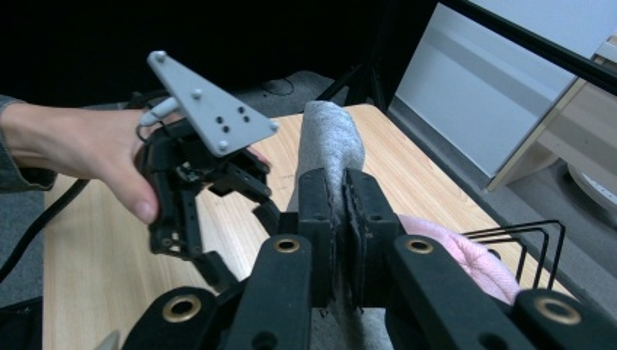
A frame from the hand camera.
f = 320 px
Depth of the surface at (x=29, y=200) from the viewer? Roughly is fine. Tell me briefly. Its depth is about 103 cm.
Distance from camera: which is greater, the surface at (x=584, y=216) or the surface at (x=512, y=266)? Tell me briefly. The surface at (x=584, y=216), by depth.
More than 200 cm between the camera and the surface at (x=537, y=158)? Nope.
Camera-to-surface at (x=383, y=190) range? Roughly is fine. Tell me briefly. Roughly 52 cm.
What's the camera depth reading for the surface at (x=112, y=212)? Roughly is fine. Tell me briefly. I'd say 40 cm.
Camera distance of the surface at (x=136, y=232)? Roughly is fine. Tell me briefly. 39 cm, roughly.
